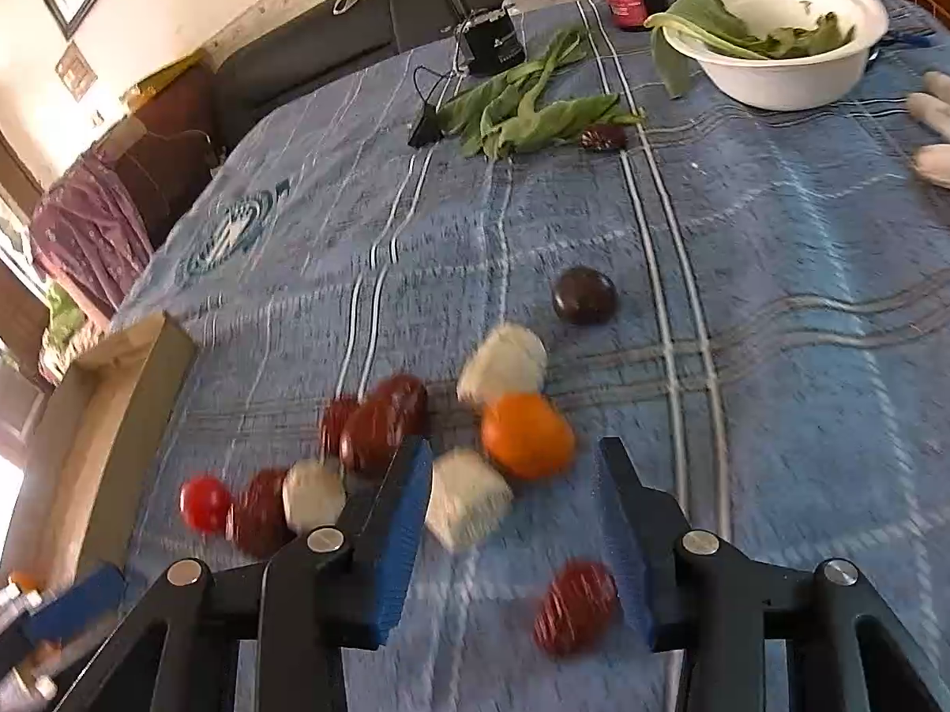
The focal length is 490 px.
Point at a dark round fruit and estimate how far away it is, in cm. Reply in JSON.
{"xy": [583, 293], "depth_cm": 19.5}
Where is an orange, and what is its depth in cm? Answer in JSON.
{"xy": [525, 435], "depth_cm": 15.1}
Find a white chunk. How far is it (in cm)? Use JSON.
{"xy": [468, 503], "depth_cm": 14.0}
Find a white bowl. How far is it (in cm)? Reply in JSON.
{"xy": [767, 1], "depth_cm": 25.6}
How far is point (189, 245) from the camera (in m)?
0.458
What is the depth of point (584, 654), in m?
0.120
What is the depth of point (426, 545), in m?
0.163
